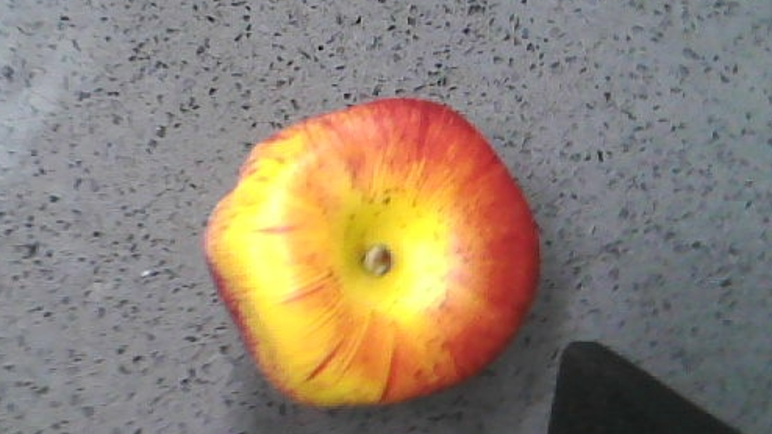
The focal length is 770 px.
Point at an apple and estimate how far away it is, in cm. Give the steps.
Pixel: (372, 234)
Opposite edges: (236, 323), (514, 184)
Apparent size = sqrt((514 - 236)**2 + (323 - 184)**2) = 311 px
True size ~ 6.5 cm
Distance = focal length * true size / apparent size = 770 * 6.5 / 311 = 16.1 cm
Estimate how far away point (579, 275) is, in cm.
22.5
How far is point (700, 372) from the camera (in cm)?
22.7
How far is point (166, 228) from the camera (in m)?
0.214
